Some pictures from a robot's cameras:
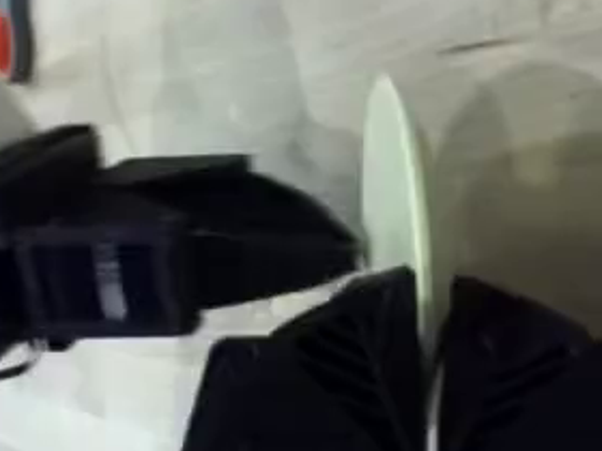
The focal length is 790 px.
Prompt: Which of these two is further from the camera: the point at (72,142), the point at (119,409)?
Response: The point at (119,409).

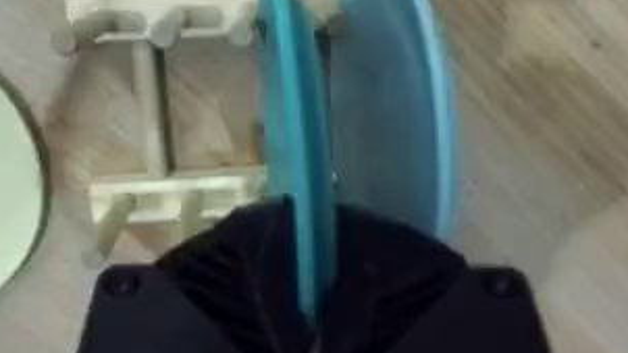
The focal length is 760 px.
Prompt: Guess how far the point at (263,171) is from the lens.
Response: Approx. 29.0 centimetres.

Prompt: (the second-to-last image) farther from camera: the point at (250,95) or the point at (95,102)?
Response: The point at (95,102).

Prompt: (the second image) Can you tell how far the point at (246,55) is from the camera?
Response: Approx. 28.5 centimetres.

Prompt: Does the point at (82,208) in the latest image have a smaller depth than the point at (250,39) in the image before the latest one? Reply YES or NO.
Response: YES.

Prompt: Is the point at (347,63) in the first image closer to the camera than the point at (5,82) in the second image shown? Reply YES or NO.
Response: NO.

